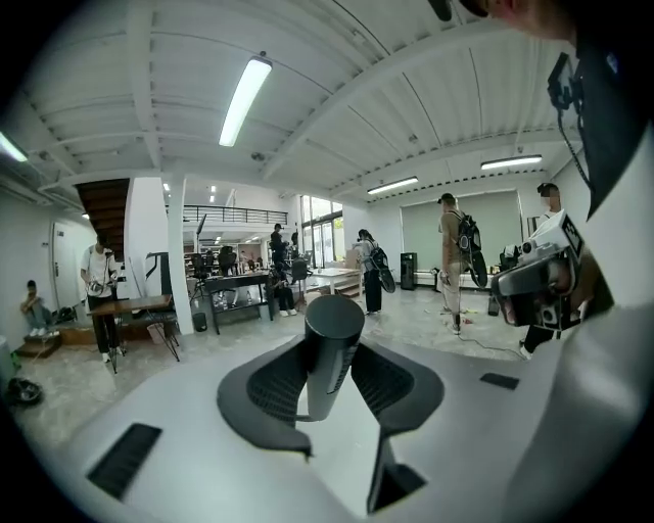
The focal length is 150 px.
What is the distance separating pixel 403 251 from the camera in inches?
185.00

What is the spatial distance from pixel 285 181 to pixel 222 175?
132.2cm

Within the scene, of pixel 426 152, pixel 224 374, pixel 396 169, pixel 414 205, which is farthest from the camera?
pixel 414 205

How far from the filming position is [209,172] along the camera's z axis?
82.87 inches

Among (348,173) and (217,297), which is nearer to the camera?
(217,297)

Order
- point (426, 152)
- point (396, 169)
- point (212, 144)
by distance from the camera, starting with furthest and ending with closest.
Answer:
1. point (396, 169)
2. point (426, 152)
3. point (212, 144)

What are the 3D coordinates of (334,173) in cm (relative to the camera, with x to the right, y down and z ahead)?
(17.2, -194.1, 313.0)

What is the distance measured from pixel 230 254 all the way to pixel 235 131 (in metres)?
2.641

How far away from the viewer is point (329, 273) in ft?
10.452

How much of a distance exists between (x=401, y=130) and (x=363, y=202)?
3.314 meters

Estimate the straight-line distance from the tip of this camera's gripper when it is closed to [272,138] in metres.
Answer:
2.694

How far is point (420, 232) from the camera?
4311 mm

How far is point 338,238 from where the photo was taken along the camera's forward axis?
547.2 centimetres

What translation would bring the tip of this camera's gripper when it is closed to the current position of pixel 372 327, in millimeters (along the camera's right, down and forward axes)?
(698, 977, 2122)

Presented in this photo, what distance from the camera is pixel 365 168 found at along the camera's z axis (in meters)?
2.900

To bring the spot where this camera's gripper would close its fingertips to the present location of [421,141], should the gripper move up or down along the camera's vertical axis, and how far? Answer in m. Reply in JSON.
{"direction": "up", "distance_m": 1.991}

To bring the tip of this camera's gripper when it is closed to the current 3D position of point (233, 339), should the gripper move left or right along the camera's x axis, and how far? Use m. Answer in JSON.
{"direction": "left", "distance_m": 1.366}

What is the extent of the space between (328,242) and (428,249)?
11.156ft

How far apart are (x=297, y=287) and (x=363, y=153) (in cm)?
301.1

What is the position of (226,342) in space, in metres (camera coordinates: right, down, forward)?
(-1.417, 1.156, 1.806)

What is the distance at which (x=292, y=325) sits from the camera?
2465mm

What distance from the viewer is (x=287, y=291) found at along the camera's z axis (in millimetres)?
2966

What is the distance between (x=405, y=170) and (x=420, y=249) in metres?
2.710

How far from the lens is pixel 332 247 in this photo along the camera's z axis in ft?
18.461

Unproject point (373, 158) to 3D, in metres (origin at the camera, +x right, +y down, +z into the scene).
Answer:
(0.885, -1.946, 2.555)

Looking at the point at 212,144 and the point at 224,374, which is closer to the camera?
the point at 224,374

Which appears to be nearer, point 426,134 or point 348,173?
point 426,134
